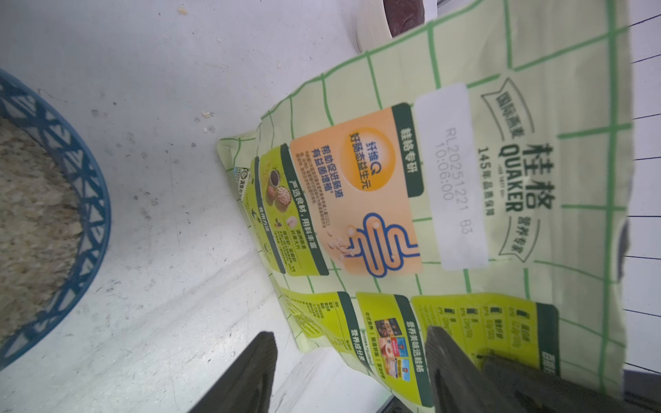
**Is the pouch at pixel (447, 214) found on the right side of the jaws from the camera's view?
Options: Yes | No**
Yes

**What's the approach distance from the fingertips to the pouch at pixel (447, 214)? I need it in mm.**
16 millimeters

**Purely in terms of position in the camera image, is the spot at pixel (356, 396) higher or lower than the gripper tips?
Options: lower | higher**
lower

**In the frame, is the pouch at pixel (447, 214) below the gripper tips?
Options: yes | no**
no

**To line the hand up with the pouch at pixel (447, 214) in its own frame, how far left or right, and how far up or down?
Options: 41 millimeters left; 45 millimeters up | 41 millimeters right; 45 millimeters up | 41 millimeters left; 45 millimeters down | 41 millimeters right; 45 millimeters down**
41 millimeters right; 45 millimeters up

